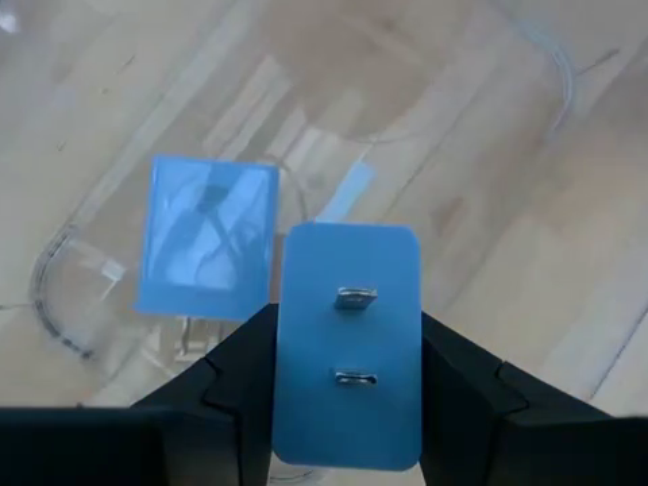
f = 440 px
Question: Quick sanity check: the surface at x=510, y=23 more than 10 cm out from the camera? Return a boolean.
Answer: True

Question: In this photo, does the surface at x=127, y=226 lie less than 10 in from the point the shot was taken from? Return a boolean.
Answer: True

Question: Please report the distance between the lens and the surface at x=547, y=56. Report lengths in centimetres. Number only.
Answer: 20.0

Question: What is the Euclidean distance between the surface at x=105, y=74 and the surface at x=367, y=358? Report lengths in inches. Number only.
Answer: 6.4

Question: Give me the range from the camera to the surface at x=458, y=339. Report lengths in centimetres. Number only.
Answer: 8.6

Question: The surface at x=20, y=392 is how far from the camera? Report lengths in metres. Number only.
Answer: 0.165

